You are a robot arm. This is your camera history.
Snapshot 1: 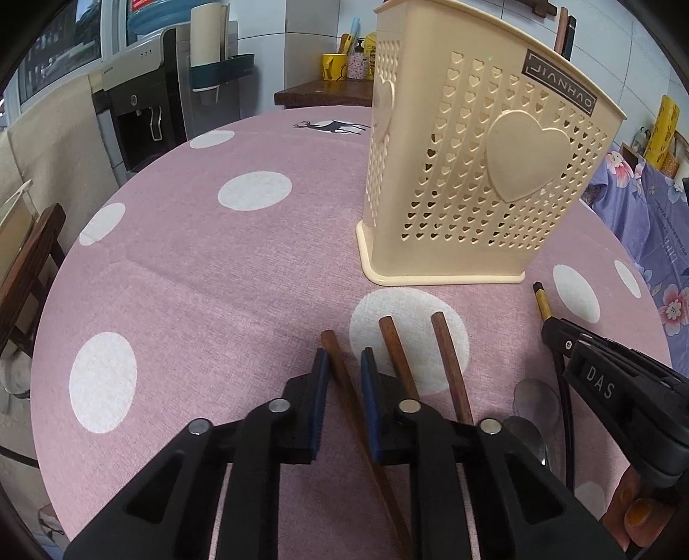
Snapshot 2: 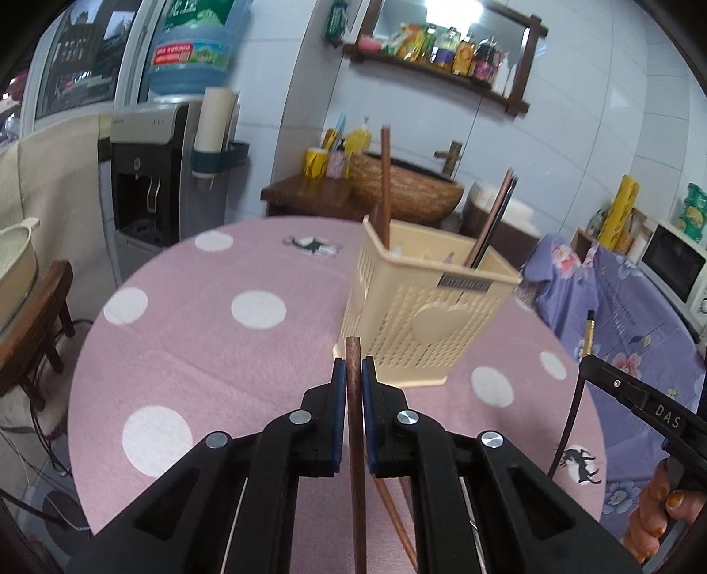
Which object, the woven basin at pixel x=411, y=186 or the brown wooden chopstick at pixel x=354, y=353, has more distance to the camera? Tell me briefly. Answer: The woven basin is farther.
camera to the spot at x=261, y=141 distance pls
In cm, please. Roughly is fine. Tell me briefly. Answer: About 71 centimeters from the camera.
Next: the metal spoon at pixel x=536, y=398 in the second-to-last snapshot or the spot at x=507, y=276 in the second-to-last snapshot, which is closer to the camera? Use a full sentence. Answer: I'd say the metal spoon at pixel x=536, y=398 in the second-to-last snapshot.
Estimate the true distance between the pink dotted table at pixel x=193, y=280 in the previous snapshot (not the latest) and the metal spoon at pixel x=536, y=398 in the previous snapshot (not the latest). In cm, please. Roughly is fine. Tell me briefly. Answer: approx 23 centimeters
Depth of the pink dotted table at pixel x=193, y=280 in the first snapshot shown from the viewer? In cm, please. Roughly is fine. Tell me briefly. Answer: It's 16 centimeters away.
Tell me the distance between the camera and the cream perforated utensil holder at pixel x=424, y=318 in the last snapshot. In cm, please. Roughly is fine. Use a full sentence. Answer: The cream perforated utensil holder at pixel x=424, y=318 in the last snapshot sits about 22 centimeters away.
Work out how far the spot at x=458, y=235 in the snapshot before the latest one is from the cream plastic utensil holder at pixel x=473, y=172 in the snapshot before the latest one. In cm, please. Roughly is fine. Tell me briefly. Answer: The distance is about 4 centimeters.
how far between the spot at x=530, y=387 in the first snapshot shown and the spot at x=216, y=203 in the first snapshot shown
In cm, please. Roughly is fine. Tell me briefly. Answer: I'd say 28 centimeters.
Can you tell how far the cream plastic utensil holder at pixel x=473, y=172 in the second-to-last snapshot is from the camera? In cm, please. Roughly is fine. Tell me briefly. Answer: About 10 centimeters.
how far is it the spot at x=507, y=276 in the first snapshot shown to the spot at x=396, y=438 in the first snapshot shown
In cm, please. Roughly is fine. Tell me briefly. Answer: 16 centimeters
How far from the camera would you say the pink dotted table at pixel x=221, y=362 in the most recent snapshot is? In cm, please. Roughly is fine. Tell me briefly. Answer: About 25 centimeters from the camera.
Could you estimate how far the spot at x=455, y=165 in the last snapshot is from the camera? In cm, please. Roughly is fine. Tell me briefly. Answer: About 99 centimeters from the camera.
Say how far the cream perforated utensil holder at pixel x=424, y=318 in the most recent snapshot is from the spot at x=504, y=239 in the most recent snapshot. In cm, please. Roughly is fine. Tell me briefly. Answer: They're about 58 centimeters apart.
